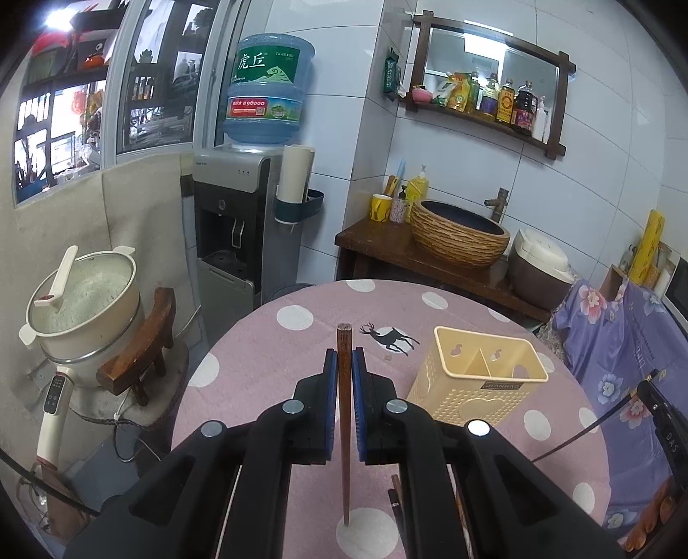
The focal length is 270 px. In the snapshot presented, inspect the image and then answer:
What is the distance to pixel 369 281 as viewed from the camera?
644 millimetres

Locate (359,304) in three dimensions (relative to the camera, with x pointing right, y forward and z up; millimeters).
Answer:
(30, 554, -33)

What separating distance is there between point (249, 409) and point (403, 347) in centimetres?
28.6

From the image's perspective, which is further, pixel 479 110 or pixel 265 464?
pixel 479 110

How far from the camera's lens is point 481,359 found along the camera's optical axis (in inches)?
11.01

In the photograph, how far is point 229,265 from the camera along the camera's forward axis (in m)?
0.896

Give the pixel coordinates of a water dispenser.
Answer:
(241,224)

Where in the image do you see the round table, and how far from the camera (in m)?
[267,344], 0.416 m

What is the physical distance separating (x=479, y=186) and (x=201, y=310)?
134.6cm

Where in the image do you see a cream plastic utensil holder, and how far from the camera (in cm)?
[477, 379], 21.6 cm

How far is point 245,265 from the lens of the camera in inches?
33.46

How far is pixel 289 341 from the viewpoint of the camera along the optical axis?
433 millimetres

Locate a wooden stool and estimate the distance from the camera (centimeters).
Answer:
(142,349), 32.0 centimeters

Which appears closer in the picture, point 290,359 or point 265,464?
point 265,464

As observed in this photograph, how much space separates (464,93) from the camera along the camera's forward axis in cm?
77.1

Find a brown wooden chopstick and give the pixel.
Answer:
[344,413]

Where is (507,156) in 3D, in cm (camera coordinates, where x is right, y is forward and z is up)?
(70.8, 88.4, 57.7)

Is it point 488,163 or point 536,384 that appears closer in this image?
point 536,384

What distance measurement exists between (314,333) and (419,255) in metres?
0.527

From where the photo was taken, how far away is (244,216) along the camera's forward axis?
73.7cm

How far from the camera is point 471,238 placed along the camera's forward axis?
28.80 inches

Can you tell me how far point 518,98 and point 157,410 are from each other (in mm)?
1475
